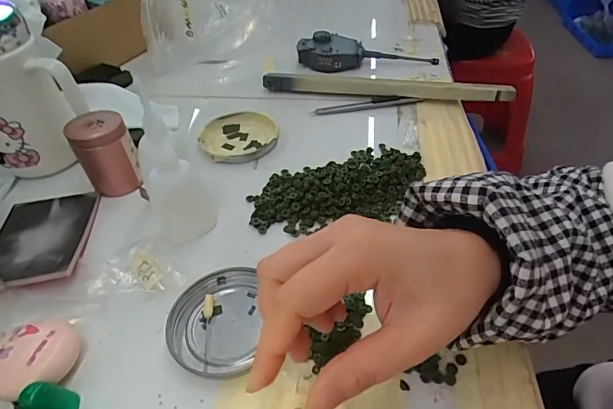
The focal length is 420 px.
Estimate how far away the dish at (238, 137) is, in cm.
44.4
